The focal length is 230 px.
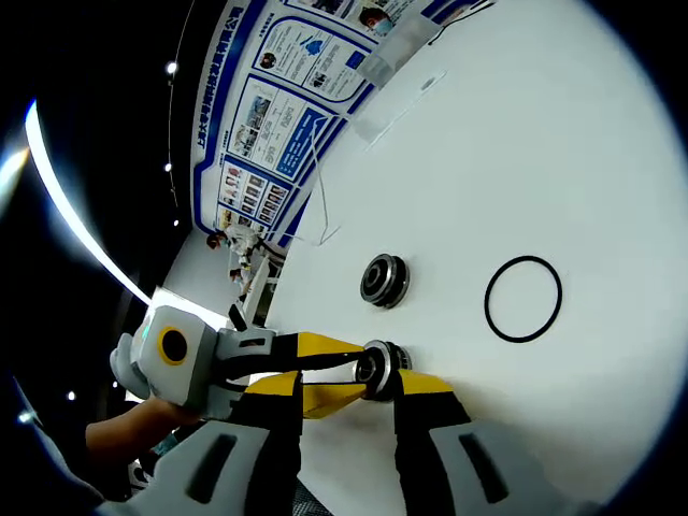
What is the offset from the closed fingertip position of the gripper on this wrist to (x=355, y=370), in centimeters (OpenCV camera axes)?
(0.1, 1.0, 2.0)

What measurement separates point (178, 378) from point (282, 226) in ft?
12.076

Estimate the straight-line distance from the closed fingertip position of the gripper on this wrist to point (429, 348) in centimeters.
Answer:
4.7

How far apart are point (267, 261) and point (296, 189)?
1242 mm

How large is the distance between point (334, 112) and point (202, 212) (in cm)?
306.3

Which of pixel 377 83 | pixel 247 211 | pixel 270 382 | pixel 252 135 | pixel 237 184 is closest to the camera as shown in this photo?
pixel 270 382

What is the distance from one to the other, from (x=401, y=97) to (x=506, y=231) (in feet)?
1.655

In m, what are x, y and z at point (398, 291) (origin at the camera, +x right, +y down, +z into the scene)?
(0.038, 0.019, 0.169)

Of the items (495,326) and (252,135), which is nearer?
(495,326)

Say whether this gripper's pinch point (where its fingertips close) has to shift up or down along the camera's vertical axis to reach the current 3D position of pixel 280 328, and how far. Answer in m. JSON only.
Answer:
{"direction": "down", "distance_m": 0.075}

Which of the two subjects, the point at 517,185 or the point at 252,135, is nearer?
the point at 517,185

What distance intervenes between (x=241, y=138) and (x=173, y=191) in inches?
68.98

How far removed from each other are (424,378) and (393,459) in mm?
66

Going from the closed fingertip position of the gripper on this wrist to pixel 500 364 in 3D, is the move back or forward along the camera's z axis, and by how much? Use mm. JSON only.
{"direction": "back", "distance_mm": 43}

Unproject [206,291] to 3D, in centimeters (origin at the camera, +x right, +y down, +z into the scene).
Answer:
(-269.7, 48.9, 371.5)

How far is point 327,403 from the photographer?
116 millimetres

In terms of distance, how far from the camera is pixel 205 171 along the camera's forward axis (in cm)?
266.6

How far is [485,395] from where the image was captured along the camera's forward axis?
0.266 feet

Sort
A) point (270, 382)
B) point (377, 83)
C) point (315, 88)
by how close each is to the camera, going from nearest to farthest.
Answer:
point (270, 382)
point (377, 83)
point (315, 88)

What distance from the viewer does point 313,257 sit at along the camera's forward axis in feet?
1.525

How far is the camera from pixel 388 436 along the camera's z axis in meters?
0.115

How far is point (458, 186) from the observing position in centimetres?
16.0

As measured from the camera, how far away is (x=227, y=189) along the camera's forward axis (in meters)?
2.972

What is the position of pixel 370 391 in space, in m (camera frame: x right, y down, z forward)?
(0.014, 0.078, 0.126)

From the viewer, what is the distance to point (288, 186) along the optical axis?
9.340 ft

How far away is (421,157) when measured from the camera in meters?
0.232
